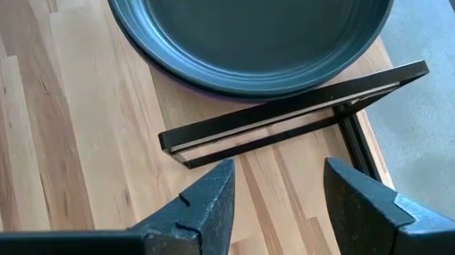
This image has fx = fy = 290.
**From the tips of the fingers, how far is it to the dark grey plate at (x=255, y=27)? In cm, please. Just the number.**
12.8

